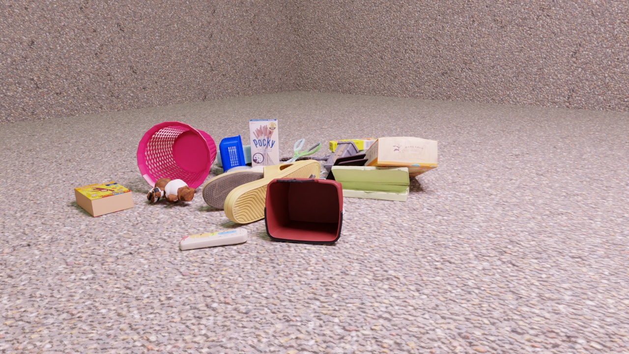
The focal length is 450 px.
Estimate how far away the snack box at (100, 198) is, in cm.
106.0
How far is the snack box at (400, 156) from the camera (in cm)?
114.4
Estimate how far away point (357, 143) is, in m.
1.385
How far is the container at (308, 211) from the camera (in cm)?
83.2
